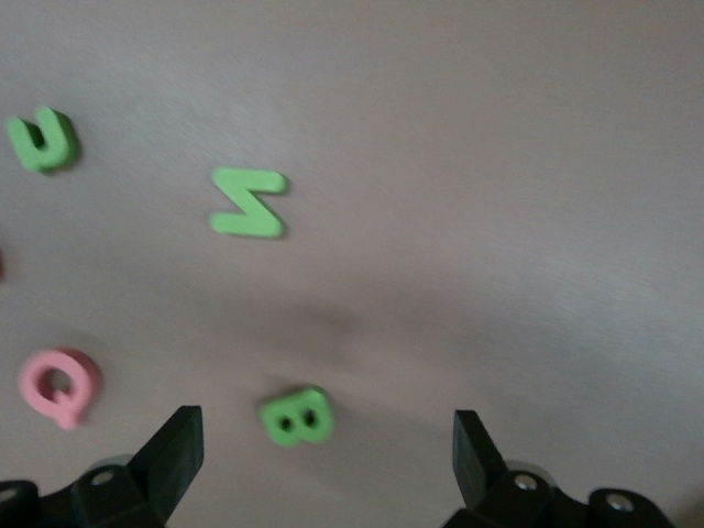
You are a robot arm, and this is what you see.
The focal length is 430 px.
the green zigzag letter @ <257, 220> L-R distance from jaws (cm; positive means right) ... -3
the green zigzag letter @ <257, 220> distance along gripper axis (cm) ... 4
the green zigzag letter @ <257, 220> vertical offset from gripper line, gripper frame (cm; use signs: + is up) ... +8
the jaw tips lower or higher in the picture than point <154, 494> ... higher
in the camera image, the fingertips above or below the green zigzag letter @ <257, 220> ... below
